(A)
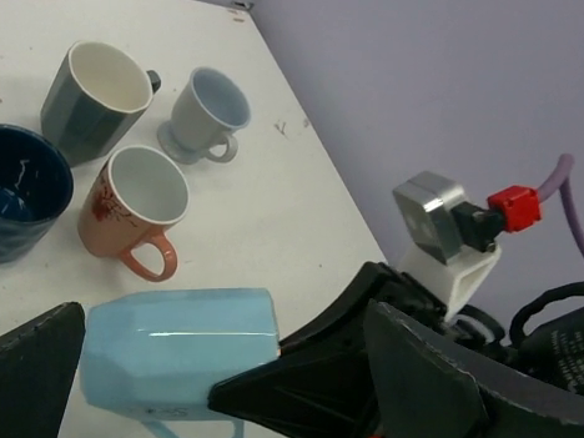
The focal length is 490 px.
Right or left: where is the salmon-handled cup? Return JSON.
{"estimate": "left"}
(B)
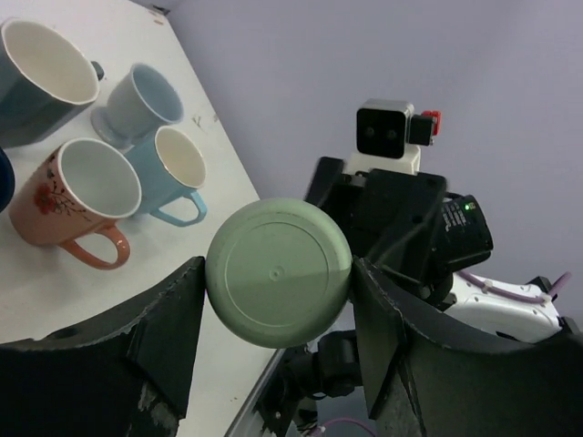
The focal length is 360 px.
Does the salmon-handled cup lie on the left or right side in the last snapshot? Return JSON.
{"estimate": "left"}
